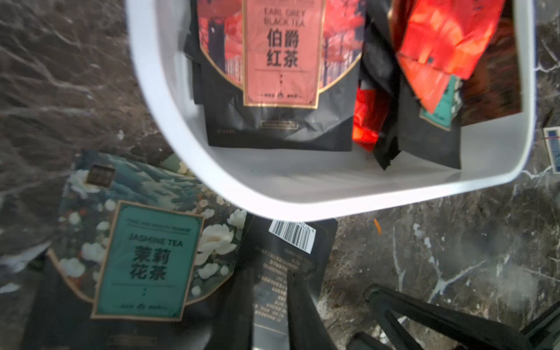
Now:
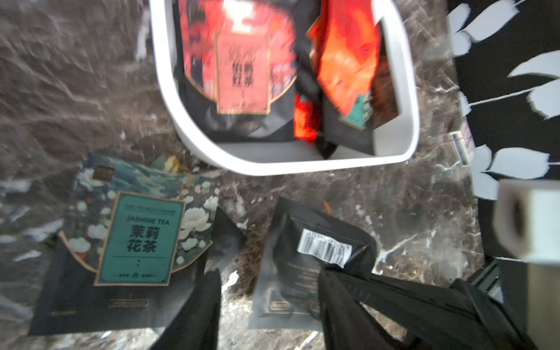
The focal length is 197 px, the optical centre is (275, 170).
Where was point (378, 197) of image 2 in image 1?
[443, 213]
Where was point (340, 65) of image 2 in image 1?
[434, 33]
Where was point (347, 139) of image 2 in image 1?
[426, 147]
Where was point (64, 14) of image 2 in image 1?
out of view
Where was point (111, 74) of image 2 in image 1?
[105, 48]
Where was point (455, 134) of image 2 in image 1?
[553, 131]
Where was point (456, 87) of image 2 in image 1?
[559, 66]
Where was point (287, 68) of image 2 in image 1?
[350, 39]
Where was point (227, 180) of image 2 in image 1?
hidden
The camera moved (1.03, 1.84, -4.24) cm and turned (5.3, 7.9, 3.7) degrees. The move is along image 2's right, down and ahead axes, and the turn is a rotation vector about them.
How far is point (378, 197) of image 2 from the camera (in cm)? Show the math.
In image 1: (443, 213)
Lens distortion: small
Corrected for the turn = (443, 213) rotated by (-5.3, -7.9, -3.7) degrees = (406, 218)
Disparity in x = 406 - 378 = 28 px
Pixels from centre = 406 - 275 = 131 px
Depth = (focal length × move right - pixels from centre × move ahead) / disparity = (197 × 1.03 - 131 × (-4.24)) / 28 = (202.91 - (-555.44)) / 28 = 758.35 / 28 = 27.1 cm
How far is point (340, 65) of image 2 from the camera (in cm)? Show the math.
In image 1: (434, 33)
Lens distortion: small, but non-square pixels can throw off triangulation
Depth by eye ≈ 16.0 cm
